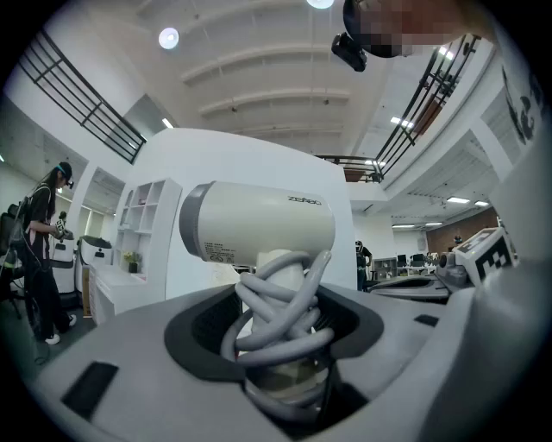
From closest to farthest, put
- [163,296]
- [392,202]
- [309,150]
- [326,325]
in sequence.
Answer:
[326,325], [163,296], [392,202], [309,150]

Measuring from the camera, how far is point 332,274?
97.1 centimetres

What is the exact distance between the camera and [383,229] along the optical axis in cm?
385.1

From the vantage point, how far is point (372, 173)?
3188 mm

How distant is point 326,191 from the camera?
1203mm

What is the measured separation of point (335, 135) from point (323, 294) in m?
6.798

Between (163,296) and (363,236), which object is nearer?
(163,296)

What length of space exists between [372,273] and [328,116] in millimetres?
5846

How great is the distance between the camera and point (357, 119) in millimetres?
3577

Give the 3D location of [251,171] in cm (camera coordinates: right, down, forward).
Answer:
(-26.4, -54.0, 136.5)

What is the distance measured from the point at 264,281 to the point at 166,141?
10.587ft

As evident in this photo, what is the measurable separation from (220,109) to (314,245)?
6.033 metres

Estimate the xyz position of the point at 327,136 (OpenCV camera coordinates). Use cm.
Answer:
(233.8, -378.5, 506.6)

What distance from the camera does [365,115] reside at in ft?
10.439

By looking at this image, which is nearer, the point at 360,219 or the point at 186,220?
the point at 186,220

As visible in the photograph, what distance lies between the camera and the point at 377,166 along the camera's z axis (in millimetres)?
3058

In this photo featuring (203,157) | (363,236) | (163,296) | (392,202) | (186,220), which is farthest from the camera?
(363,236)

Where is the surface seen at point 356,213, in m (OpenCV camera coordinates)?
(2.789, -0.236, 4.056)

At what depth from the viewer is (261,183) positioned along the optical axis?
129.9cm

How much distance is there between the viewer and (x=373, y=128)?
3995mm

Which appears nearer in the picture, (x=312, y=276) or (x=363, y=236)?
(x=312, y=276)

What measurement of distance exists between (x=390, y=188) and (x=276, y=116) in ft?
15.431

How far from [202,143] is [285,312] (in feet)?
7.543
